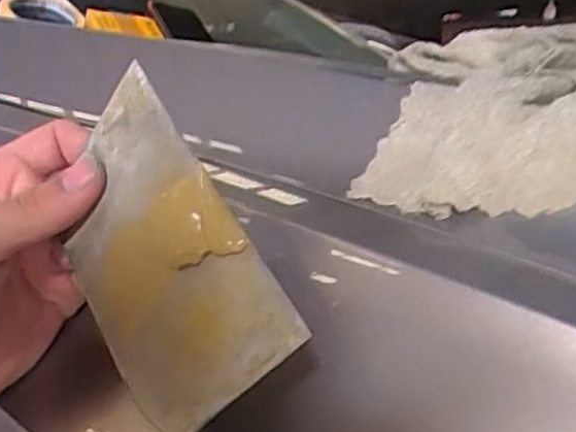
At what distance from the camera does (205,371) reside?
238 millimetres

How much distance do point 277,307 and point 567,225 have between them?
14.4 cm

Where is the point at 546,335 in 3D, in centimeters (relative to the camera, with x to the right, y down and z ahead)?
(9.0, 4.2, 24.3)

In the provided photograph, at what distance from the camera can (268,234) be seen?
1.006 feet

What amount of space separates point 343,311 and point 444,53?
327mm

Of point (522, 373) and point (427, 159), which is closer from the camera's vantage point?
point (522, 373)

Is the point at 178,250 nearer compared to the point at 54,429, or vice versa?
the point at 178,250

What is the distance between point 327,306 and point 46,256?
127 mm

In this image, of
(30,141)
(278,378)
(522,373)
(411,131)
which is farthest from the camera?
(411,131)

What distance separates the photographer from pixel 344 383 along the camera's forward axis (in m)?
0.26

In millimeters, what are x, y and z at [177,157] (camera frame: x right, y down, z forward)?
(-43, -23, 262)

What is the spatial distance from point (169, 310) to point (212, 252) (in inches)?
1.22

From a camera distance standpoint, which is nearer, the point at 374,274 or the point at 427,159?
the point at 374,274

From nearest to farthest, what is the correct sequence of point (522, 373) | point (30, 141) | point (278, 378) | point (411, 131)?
point (522, 373)
point (278, 378)
point (30, 141)
point (411, 131)

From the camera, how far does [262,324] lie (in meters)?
0.23

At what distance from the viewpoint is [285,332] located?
22.3 cm

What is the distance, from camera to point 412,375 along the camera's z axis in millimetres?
255

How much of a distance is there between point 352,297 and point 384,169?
0.08 meters

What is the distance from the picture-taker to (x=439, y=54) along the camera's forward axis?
1.778 feet

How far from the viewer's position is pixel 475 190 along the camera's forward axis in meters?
0.30

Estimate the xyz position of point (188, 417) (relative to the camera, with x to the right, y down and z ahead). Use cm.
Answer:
(-3.6, 7.1, 23.7)

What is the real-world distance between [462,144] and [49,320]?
0.21 meters

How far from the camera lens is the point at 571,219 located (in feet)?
0.98
